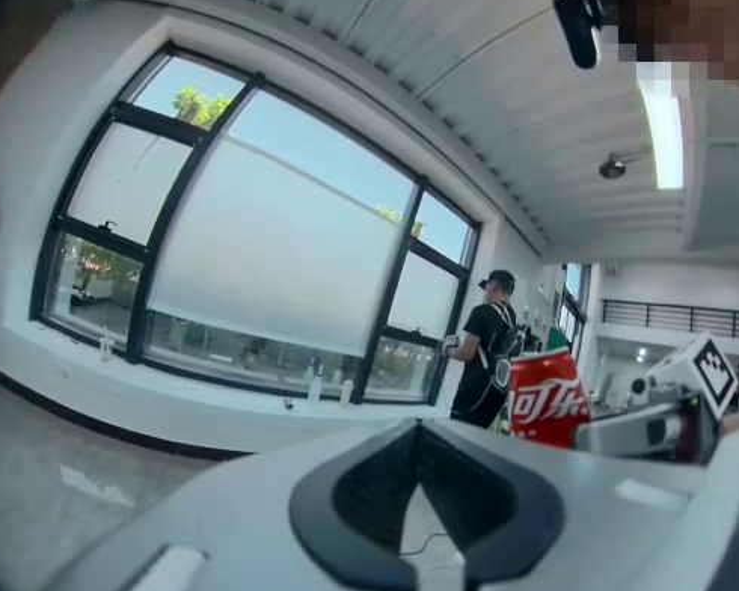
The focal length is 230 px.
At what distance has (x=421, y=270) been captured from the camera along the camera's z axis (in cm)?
199.5

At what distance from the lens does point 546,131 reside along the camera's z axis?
1146 millimetres

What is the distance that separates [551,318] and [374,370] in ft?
6.260

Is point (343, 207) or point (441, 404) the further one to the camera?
point (441, 404)

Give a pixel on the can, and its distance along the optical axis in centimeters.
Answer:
[545,397], 13.5 centimeters

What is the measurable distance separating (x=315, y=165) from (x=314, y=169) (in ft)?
0.133

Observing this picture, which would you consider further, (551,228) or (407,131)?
(551,228)

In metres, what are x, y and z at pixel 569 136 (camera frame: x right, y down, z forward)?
(1.375, -1.203, 1.062)

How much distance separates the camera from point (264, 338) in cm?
152.1

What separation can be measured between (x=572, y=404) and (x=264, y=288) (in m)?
1.643

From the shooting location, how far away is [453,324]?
2.129 metres

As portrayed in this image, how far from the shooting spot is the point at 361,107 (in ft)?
4.626

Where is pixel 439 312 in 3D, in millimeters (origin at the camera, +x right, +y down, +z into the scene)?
(669, 165, 2092)

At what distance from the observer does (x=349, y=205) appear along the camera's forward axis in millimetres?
1740

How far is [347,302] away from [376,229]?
63.5cm

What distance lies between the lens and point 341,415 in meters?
1.434

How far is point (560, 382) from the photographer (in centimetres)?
13.2

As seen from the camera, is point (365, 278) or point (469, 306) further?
point (469, 306)
